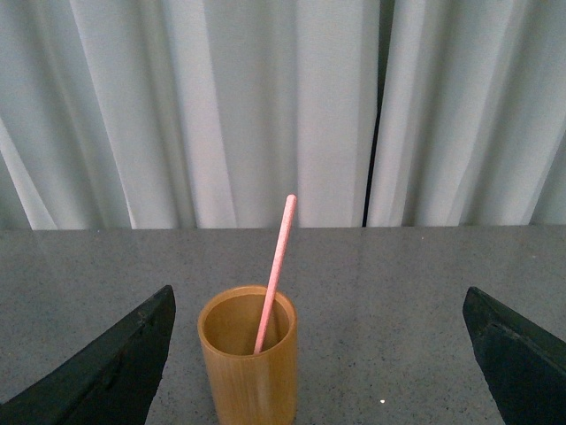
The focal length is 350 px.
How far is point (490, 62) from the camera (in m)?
0.51
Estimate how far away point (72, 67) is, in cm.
56.9
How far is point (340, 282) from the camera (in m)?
0.53
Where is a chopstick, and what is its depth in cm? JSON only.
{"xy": [275, 272], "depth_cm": 31.2}
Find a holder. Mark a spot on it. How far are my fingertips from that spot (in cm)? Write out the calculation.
Where the fingertips would meet: pixel (310, 296), depth ≈ 10.0 cm
Holder: pixel (248, 365), depth ≈ 26.5 cm
Ahead = object depth - fingertip depth = 26.5 - 10.0 = 16.5 cm
Right of the fingertips ≈ -3.4 cm
Down from the fingertips ≈ 8.9 cm
Straight-line distance = √(ahead² + right² + down²) = √(16.5² + (-3.4)² + 8.9²) = 19.1 cm
